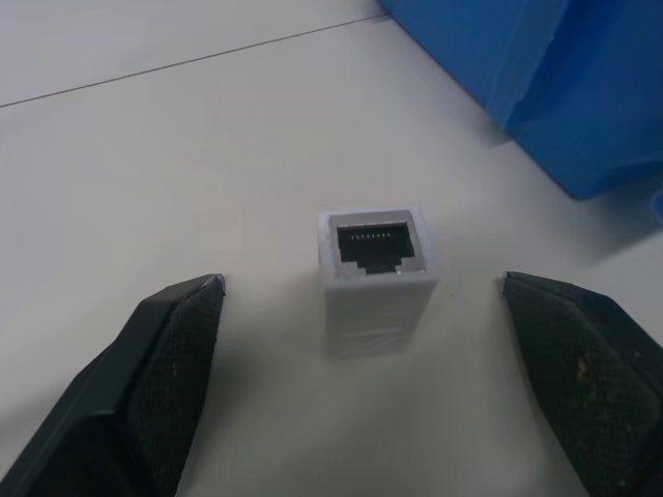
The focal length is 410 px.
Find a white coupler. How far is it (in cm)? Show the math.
Location: (374, 279)
Opposite edges: (323, 286), (436, 277)
Apparent size = sqrt((436 - 323)**2 + (286 - 277)**2) = 113 px
Physical size ~ 2.1 cm
Depth = focal length * physical size / apparent size = 410 * 2.1 / 113 = 7.6 cm
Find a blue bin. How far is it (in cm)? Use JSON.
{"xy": [538, 83], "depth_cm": 11.1}
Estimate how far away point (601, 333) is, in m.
0.065
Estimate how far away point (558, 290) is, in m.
0.079
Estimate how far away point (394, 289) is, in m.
0.076
